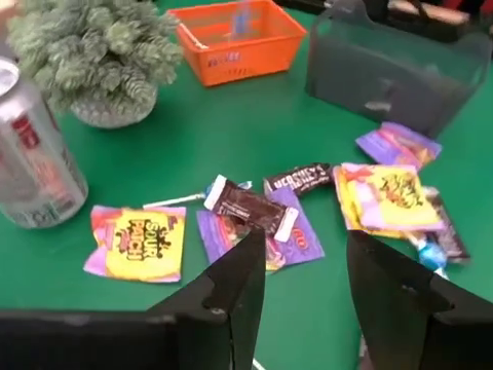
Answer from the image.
- How far is the candy @ x=139, y=235 from me, looking through this camera? Give it in centimetres.
- 26.6 cm
- The candy @ x=139, y=235 width? Give it in centimetres.
- 6.8 cm
